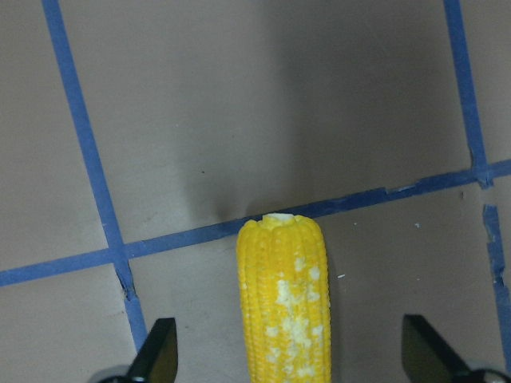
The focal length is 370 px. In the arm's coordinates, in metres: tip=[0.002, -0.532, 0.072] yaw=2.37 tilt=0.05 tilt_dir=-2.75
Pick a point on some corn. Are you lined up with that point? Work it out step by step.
Corn: at (283, 274)
Going straight down, the gripper lands at: (281, 300)
Offset right in the picture ≈ 0.001 m
Offset up in the picture ≈ 0.013 m
Picture right, in the arm's axes = (cos(yaw), sin(yaw)) = (cos(2.37), sin(2.37)) = (-0.717, 0.697)
Picture up, in the arm's axes = (-sin(yaw), cos(yaw)) = (-0.697, -0.717)
Move = offset right * picture right + offset up * picture up = 0.001 * (-0.717, 0.697) + 0.013 * (-0.697, -0.717) = (-0.010, -0.009) m
New position = tip + move = (0.002, -0.532) + (-0.010, -0.009) = (-0.008, -0.541) m
Length of the move = sqrt((-0.010)^2 + (-0.009)^2) = 0.013 m
Lined up (within 0.02 m)? 0.013 < 0.02, so yes
